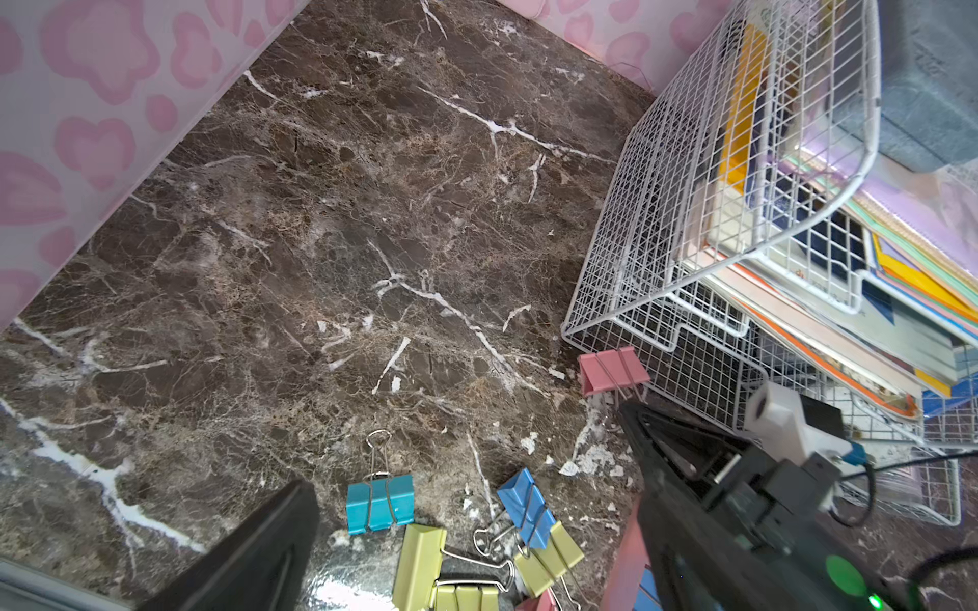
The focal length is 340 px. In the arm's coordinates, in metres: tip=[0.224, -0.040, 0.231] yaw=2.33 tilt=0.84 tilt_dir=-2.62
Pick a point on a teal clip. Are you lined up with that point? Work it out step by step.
Teal clip: pixel (379, 502)
Where the gripper would land if lowered vertically: (412, 455)
Offset right in the image ≈ -0.024 m
Offset up in the image ≈ -0.030 m
Image right, in the arm's axes = (cos(yaw), sin(yaw)) = (cos(2.33), sin(2.33)) = (-0.688, 0.725)
Image up, in the arm's axes = (-sin(yaw), cos(yaw)) = (-0.725, -0.688)
Move = offset right · image right + offset up · image up = -0.024 · (-0.688, 0.725) + (-0.030) · (-0.725, -0.688) = (0.038, 0.003) m
New position = tip + move = (0.224, -0.040) + (0.038, 0.003) = (0.262, -0.037) m
Distance to move = √(0.038² + 0.003²) = 0.038 m
Lined up (within 0.02 m)? 0.038 ≥ 0.02, so no
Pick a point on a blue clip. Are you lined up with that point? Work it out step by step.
Blue clip: pixel (527, 509)
Where the gripper would land if lowered vertically: (412, 455)
Offset right in the image ≈ 0.095 m
Offset up in the image ≈ -0.039 m
Image right, in the arm's axes = (cos(yaw), sin(yaw)) = (cos(2.33), sin(2.33)) = (-0.688, 0.725)
Image up, in the arm's axes = (-sin(yaw), cos(yaw)) = (-0.725, -0.688)
Move = offset right · image right + offset up · image up = 0.095 · (-0.688, 0.725) + (-0.039) · (-0.725, -0.688) = (-0.037, 0.096) m
New position = tip + move = (0.224, -0.040) + (-0.037, 0.096) = (0.187, 0.056) m
Distance to move = √((-0.037)² + 0.096²) = 0.103 m
Lined up (within 0.02 m)? 0.103 ≥ 0.02, so no
